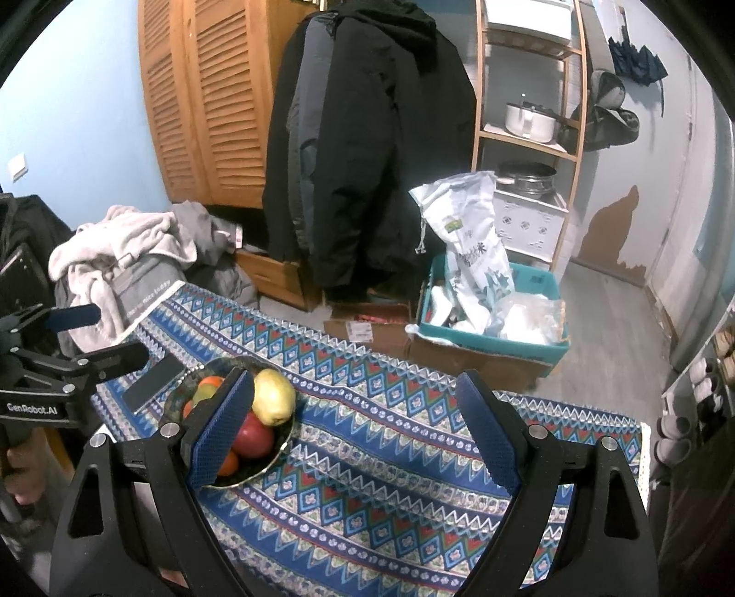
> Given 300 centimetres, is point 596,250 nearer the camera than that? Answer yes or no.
yes
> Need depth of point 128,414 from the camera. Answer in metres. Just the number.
0.382
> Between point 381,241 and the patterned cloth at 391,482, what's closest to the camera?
patterned cloth at 391,482
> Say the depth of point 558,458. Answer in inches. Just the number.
2.2
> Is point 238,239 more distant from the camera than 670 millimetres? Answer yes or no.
yes
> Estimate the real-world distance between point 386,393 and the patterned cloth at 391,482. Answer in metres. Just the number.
0.143
